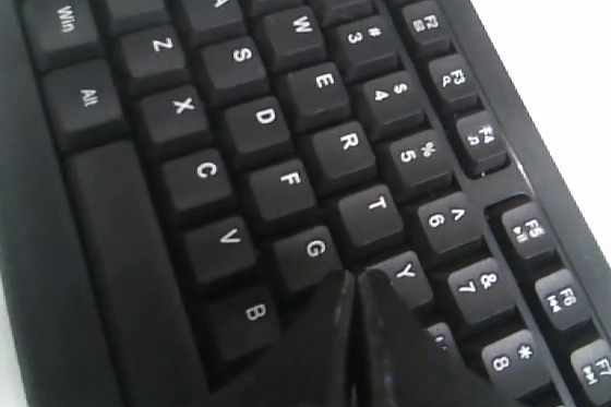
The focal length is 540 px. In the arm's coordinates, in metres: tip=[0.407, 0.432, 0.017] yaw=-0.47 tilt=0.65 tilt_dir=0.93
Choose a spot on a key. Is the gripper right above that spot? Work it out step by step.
Key: at (81, 94)
Going straight down, the gripper lands at: (349, 338)
Offset right in the picture ≈ -0.069 m
Offset up in the picture ≈ 0.059 m
Picture right, in the arm's axes = (cos(yaw), sin(yaw)) = (cos(-0.47), sin(-0.47)) = (0.892, -0.453)
Picture up, in the arm's axes = (-sin(yaw), cos(yaw)) = (0.453, 0.892)
Move = offset right × picture right + offset up × picture up = -0.069 × (0.892, -0.453) + 0.059 × (0.453, 0.892) = (-0.035, 0.084) m
Target = tip + move = (0.407, 0.432) + (-0.035, 0.084) = (0.372, 0.516) m
Length of the move = √((-0.035)² + 0.084²) = 0.091 m
Lined up (within 0.02 m)? 0.091 ≥ 0.02, so no
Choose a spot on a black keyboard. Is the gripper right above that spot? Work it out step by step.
Black keyboard: at (238, 123)
Going straight down, the gripper lands at: (349, 338)
Offset right in the picture ≈ -0.029 m
Offset up in the picture ≈ 0.053 m
Picture right, in the arm's axes = (cos(yaw), sin(yaw)) = (cos(-0.47), sin(-0.47)) = (0.892, -0.453)
Picture up, in the arm's axes = (-sin(yaw), cos(yaw)) = (0.453, 0.892)
Move = offset right × picture right + offset up × picture up = -0.029 × (0.892, -0.453) + 0.053 × (0.453, 0.892) = (-0.002, 0.060) m
Target = tip + move = (0.407, 0.432) + (-0.002, 0.060) = (0.405, 0.492) m
Length of the move = √((-0.002)² + 0.060²) = 0.060 m
Lined up (within 0.02 m)? 0.060 ≥ 0.02, so no
